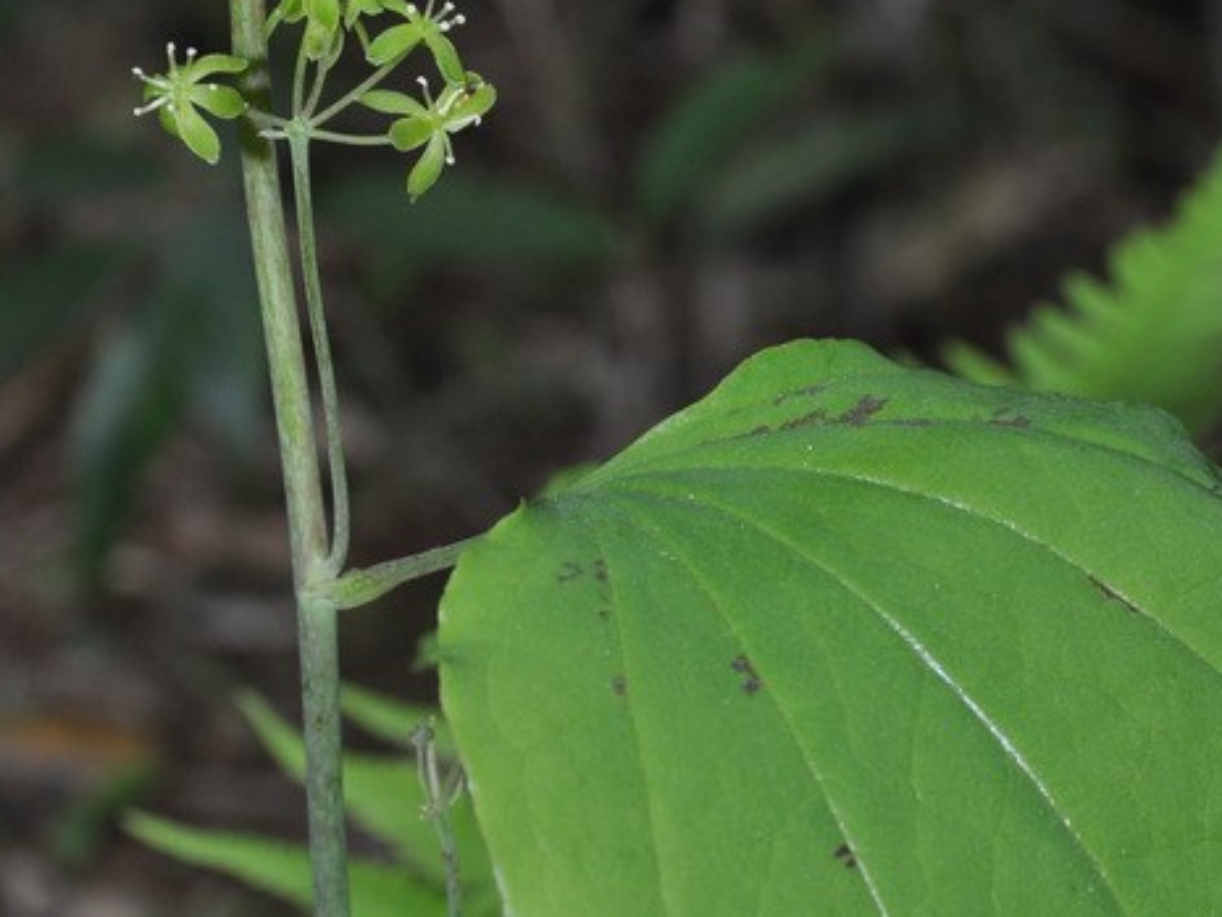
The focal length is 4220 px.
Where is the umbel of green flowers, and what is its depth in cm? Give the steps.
Location: (319, 51)
Endpoints: (135, 80), (495, 85)
Size in the image = sqrt((495 - 135)^2 + (85 - 80)^2) = 360 px
Physical size ≈ 2.5 cm
Distance from the camera = focal length * physical size / size in the image = 4220 * 2.5 / 360 = 29.3 cm
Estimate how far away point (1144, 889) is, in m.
0.284
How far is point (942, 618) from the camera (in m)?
0.286
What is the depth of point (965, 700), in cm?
28.4
